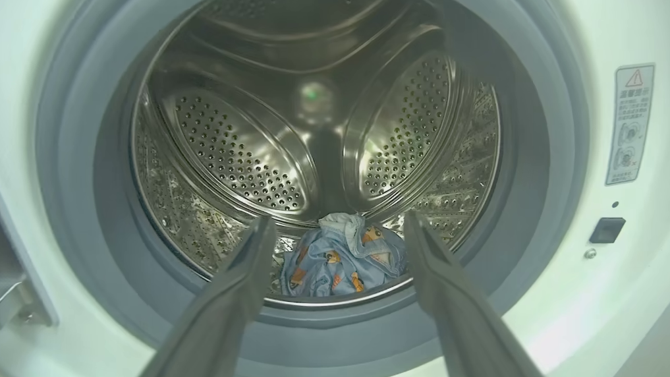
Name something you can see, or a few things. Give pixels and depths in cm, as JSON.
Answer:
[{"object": "warning label", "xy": [631, 123], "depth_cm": 18.4}]

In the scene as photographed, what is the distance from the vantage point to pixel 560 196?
8.09 inches

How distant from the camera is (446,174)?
542 millimetres

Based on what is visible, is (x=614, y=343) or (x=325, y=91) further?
(x=325, y=91)

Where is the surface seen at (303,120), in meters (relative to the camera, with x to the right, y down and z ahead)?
(-0.049, -0.105, 0.497)

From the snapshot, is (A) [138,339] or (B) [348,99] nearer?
(A) [138,339]

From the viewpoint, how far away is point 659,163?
20.0 cm

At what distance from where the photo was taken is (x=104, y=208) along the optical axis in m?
0.182

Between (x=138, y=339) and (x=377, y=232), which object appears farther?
(x=377, y=232)

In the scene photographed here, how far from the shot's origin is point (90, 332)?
0.220 m

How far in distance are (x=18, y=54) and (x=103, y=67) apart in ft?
0.119

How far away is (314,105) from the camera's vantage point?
48.8 cm

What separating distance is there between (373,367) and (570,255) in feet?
0.585

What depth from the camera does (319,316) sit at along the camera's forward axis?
32.5 centimetres

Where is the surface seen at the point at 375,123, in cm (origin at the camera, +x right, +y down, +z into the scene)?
(6.5, -10.5, 51.8)

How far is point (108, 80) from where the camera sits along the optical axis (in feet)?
0.450

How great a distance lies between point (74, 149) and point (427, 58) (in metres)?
0.446

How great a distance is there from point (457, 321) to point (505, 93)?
0.568ft
